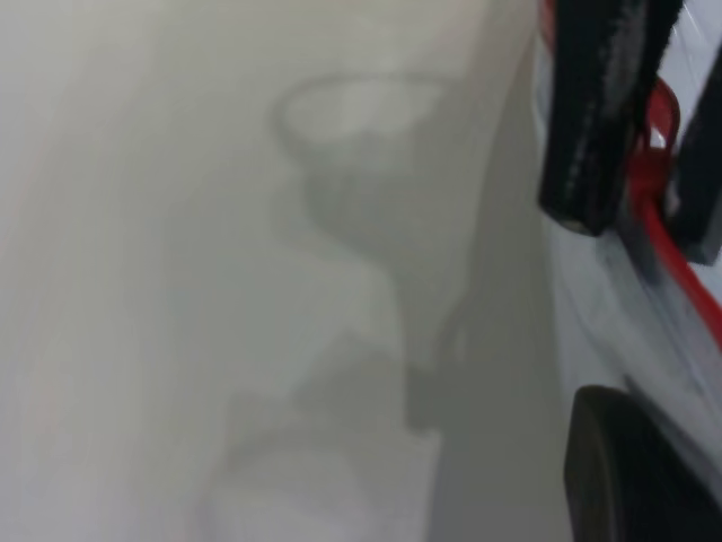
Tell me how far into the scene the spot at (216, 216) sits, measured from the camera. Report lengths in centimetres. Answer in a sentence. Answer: From the viewpoint of this photo, the spot at (216, 216) is 26.8 centimetres away.
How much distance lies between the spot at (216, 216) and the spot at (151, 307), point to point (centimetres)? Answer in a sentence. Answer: Taking depth into account, the spot at (216, 216) and the spot at (151, 307) are 4.4 centimetres apart.
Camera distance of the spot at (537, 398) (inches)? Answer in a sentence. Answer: Measured from the camera, the spot at (537, 398) is 9.3 inches away.
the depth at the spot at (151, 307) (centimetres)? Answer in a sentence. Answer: Measured from the camera, the spot at (151, 307) is 25.0 centimetres away.
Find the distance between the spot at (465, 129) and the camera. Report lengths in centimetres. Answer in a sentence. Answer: The distance between the lens and the spot at (465, 129) is 29.1 centimetres.
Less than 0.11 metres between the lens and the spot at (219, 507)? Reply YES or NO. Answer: NO.
